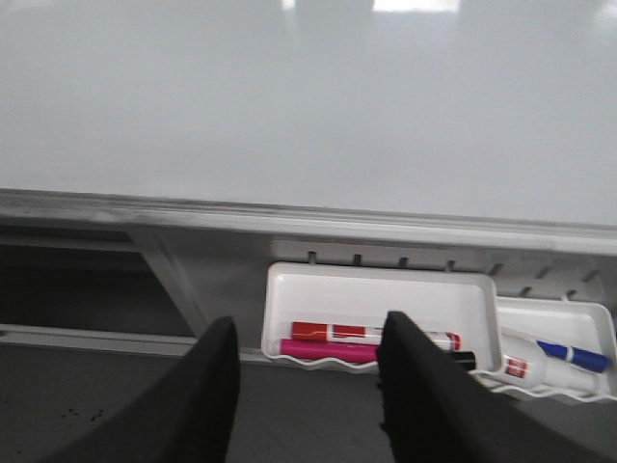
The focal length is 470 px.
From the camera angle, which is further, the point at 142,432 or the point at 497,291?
the point at 497,291

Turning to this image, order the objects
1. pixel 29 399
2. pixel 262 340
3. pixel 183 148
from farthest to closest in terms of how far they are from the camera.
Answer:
pixel 29 399 > pixel 262 340 > pixel 183 148

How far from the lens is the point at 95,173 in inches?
11.44

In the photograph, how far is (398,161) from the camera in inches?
10.82

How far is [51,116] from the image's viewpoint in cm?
27.2

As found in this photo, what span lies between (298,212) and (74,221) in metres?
0.143

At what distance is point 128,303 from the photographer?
1164 millimetres

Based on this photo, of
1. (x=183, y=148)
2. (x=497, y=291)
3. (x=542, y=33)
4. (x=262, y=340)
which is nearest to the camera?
(x=542, y=33)

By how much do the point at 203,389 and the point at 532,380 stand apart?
39.9cm

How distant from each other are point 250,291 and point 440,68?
31.6 cm

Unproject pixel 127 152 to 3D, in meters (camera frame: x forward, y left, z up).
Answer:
(0.281, 0.109, 0.040)

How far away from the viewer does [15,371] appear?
1.050 m

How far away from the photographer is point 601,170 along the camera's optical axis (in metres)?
0.274

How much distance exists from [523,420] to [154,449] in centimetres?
5.3

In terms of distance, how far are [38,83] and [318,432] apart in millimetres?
912

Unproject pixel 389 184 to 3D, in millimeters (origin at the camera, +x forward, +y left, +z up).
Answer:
(284, -47, 22)

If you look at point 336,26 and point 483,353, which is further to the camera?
point 483,353

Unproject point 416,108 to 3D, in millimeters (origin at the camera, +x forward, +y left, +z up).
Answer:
(256, -57, 61)

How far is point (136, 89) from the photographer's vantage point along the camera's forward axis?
258 millimetres

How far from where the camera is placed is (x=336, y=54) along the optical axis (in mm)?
240

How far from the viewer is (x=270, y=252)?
41.5 centimetres

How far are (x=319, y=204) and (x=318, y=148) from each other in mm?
38

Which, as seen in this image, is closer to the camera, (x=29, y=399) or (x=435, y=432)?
(x=435, y=432)
